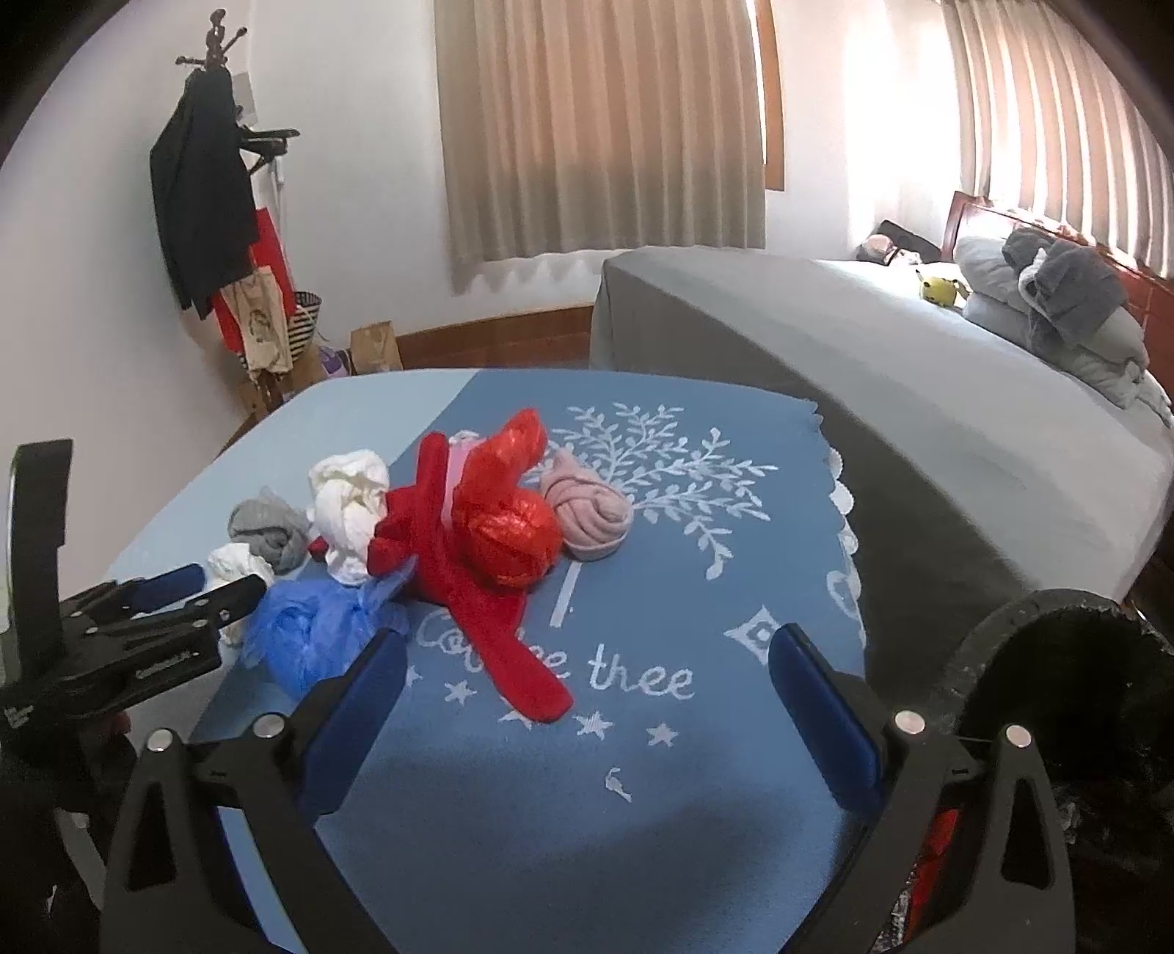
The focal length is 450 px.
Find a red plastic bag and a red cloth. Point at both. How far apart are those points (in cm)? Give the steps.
Red plastic bag: pixel (507, 531), depth ≈ 18.8 cm
Red cloth: pixel (486, 614), depth ≈ 20.0 cm
Difference across the image ≈ 4.2 cm
Depth difference = 20.0 − 18.8 = 1.2 cm
Straight-line distance = √(difference across the image² + depth difference²) = √(4.2² + 1.2²) = 4.4 cm
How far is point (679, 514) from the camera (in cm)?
25.9
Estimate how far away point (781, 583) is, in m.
0.21
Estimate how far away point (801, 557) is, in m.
0.22
